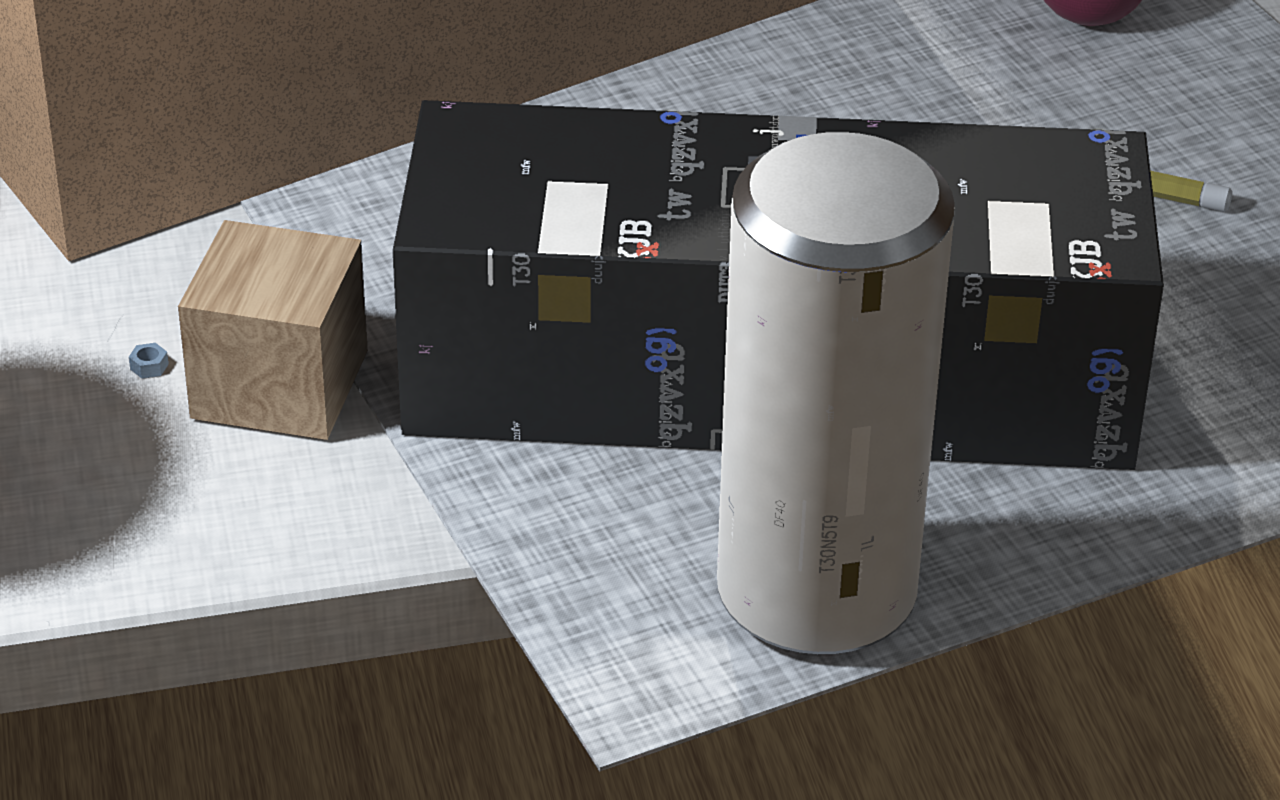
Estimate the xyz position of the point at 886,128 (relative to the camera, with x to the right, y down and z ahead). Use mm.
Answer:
(69, -76, 868)

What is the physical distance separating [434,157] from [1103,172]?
18.5 cm

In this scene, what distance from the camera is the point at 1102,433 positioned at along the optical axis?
0.850 m

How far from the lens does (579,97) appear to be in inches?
39.16

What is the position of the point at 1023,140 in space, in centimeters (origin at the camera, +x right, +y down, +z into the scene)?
(10.8, -7.3, 86.5)

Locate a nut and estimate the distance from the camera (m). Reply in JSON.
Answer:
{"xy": [148, 360], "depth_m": 0.893}

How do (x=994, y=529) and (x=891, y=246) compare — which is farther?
(x=994, y=529)

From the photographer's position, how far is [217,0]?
2.957 ft

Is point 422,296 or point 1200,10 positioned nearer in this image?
point 422,296

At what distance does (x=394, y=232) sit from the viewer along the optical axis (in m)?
0.939

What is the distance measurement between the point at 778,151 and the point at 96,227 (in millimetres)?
267

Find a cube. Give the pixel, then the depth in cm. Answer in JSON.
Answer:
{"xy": [274, 329], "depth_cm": 84.3}

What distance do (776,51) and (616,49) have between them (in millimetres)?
55

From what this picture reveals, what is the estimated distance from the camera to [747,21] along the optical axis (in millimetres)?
1027

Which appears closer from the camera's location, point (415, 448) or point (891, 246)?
point (891, 246)

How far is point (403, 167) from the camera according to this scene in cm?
96.4

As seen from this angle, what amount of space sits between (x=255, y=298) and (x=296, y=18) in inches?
4.45

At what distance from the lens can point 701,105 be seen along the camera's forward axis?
0.992 m

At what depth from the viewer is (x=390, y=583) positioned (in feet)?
2.704
